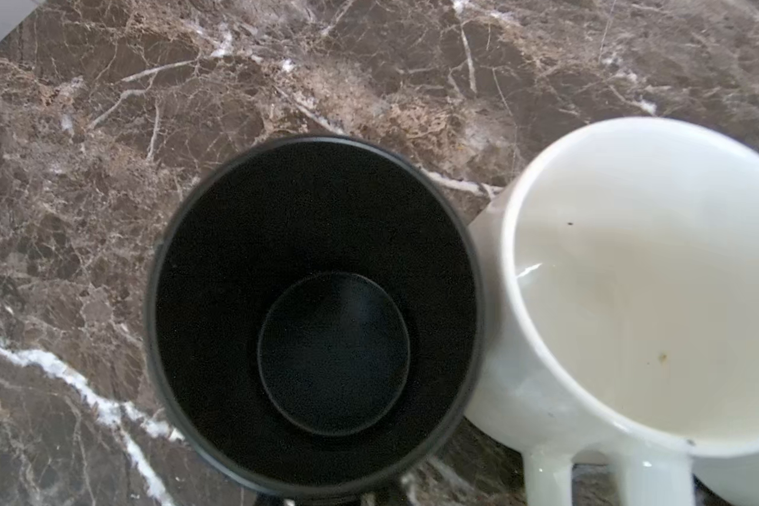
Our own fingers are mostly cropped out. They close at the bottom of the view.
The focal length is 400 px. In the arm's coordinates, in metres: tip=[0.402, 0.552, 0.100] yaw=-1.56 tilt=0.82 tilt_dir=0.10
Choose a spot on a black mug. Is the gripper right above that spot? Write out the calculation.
Black mug: pixel (317, 304)
Spot straight below the gripper: (326, 501)
Gap right in the image ≈ -0.006 m
Gap up in the image ≈ 0.056 m
Image right, in the arm's axes = (cos(yaw), sin(yaw)) = (cos(-1.56), sin(-1.56)) = (0.011, -1.000)
Image up, in the arm's axes = (-sin(yaw), cos(yaw)) = (1.000, 0.011)
Move = gap right × image right + gap up × image up = -0.006 × (0.011, -1.000) + 0.056 × (1.000, 0.011) = (0.056, 0.007) m
New position = tip + move = (0.402, 0.552) + (0.056, 0.007) = (0.458, 0.559) m
Length of the move = √(0.056² + 0.007²) = 0.056 m
Lined up (within 0.02 m)? 0.056 ≥ 0.02, so no
